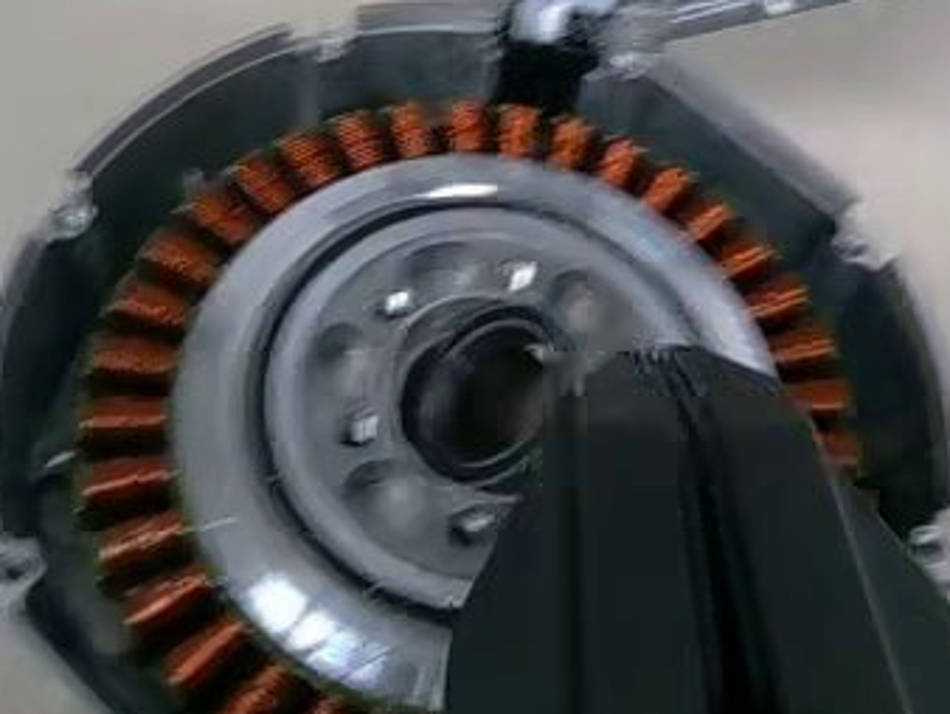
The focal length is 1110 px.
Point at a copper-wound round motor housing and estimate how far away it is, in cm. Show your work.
Position in the image: (290, 310)
Edges: (63, 665), (781, 141)
Apparent size = sqrt((781 - 63)^2 + (665 - 141)^2) = 889 px
Actual size ≈ 8.8 cm
Distance = focal length * actual size / apparent size = 1110 * 8.8 / 889 = 11.0 cm
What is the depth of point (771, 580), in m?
0.062
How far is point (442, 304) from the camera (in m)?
0.112
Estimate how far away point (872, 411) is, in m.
0.115
